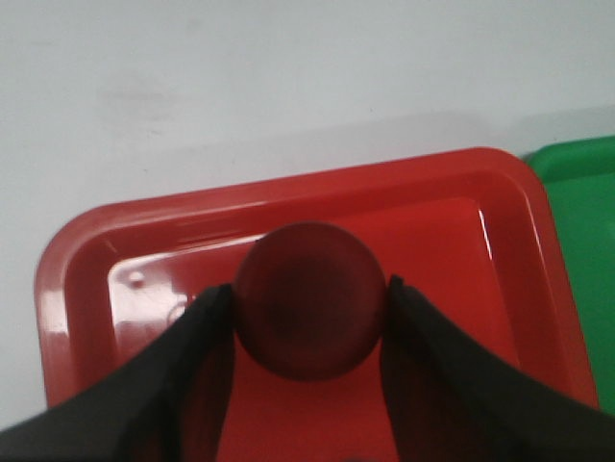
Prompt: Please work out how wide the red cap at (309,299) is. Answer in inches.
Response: My estimate is 1.4 inches.

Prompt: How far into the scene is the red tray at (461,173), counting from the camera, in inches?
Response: The camera is 10.4 inches from the red tray at (461,173).

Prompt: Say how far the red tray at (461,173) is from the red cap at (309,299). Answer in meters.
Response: Estimated: 0.179 meters.

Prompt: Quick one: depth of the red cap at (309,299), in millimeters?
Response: Close to 112 millimeters.

